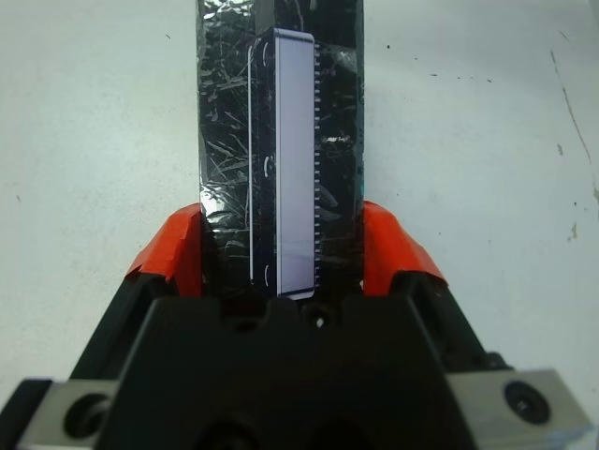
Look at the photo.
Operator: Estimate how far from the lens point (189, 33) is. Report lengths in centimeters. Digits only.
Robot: 17.5
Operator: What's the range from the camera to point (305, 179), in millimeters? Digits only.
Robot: 104
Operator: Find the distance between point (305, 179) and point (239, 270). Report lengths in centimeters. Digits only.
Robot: 4.2
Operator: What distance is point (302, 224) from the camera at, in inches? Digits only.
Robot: 4.1
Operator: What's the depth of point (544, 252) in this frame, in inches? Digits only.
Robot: 6.1
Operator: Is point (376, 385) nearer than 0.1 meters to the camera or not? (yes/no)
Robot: Yes
